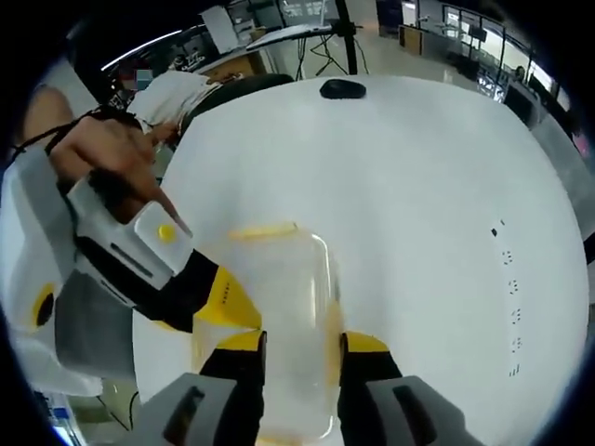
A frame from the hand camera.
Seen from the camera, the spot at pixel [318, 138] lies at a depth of 292 millimeters.
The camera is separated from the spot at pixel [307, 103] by 349 millimeters.
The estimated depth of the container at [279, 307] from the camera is 202 millimeters.
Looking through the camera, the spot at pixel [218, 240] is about 254 millimeters away.
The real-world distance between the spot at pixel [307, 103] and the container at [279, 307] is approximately 393 millimeters.
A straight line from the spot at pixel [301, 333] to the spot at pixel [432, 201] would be 228 millimeters long.
